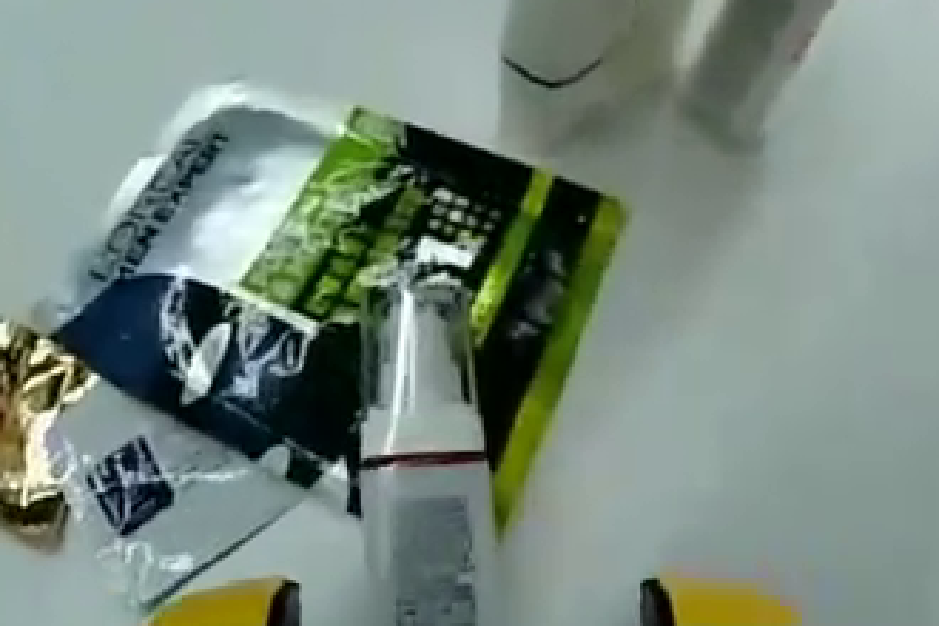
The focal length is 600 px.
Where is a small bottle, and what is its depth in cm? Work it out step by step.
Location: (428, 482)
Opposite edges: (367, 551), (494, 537)
Apparent size = √((494 - 367)² + (551 - 537)²) = 128 px
Actual size ≈ 2.7 cm
Distance from the camera = focal length · actual size / apparent size = 600 · 2.7 / 128 = 12.7 cm
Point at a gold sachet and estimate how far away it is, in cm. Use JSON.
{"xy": [24, 379], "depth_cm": 15.6}
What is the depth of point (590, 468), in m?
0.156
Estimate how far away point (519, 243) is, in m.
0.178
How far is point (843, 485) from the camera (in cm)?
15.5
